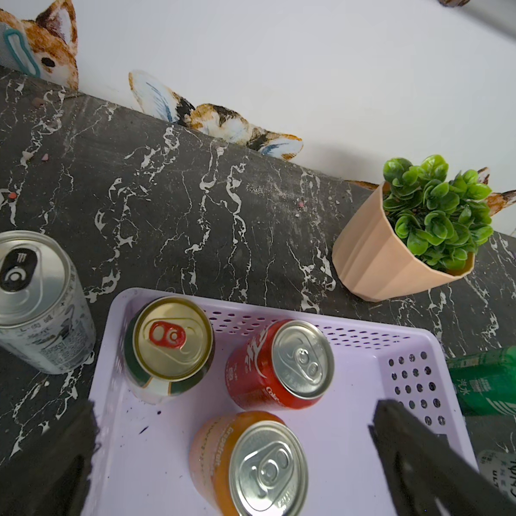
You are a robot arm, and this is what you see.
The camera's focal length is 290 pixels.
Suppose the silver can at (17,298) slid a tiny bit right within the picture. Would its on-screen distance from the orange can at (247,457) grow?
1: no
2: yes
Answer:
1
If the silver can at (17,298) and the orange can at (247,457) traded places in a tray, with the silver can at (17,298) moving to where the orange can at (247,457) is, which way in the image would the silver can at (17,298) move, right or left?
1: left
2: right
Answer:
2
